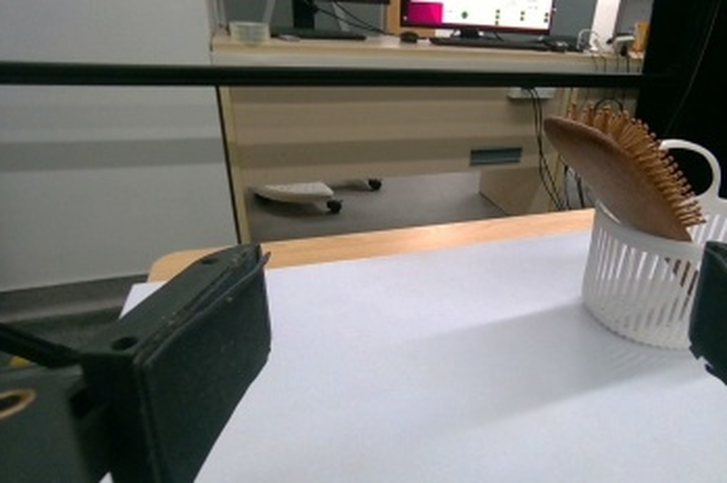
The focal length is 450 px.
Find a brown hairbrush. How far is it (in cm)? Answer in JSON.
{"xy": [605, 144], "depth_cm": 26.0}
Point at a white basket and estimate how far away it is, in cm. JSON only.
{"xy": [642, 269], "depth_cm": 32.2}
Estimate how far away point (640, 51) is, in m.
1.756
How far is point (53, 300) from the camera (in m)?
1.309
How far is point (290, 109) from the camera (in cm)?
134.7
